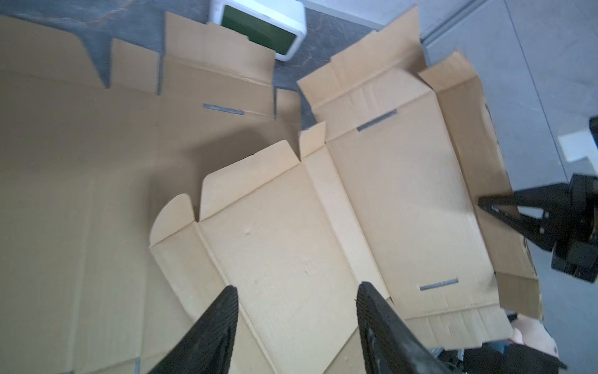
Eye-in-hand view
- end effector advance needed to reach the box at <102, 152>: 6.3 inches
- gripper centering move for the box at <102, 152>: 8.5 inches left; 0.2 inches up
